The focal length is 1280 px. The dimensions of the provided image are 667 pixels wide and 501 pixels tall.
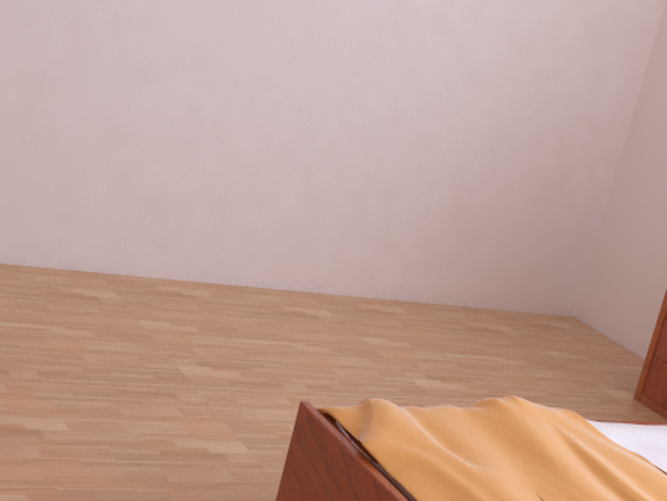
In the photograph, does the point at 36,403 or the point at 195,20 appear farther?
the point at 195,20

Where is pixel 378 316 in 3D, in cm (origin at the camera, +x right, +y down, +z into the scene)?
(17, 24, 475)

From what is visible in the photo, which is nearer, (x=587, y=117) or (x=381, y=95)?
(x=381, y=95)

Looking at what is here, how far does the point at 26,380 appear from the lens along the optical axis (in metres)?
3.36

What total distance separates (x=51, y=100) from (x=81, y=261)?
0.58 metres

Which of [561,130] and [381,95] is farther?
[561,130]

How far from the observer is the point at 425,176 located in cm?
490

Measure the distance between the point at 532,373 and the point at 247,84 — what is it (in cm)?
143

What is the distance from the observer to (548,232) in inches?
207

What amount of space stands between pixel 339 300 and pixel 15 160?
133cm

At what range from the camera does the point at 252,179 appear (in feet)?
15.0

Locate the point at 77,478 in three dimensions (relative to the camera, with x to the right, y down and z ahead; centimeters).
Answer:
(-57, 51, 289)

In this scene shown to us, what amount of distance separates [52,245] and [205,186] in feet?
1.86

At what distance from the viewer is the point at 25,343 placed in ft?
11.9

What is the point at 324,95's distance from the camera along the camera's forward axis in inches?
181

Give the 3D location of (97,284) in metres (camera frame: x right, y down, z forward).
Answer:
(-0.79, 0.11, 4.30)

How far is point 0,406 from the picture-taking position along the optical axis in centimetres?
317

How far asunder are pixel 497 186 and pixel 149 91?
1512mm

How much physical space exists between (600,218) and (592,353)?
0.67 metres

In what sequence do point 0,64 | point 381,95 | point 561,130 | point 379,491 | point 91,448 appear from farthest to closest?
1. point 561,130
2. point 381,95
3. point 0,64
4. point 91,448
5. point 379,491

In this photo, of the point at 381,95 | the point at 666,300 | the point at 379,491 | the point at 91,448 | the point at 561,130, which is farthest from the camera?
the point at 561,130

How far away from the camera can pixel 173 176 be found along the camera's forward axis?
14.6 ft

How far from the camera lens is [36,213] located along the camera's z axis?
4.27m
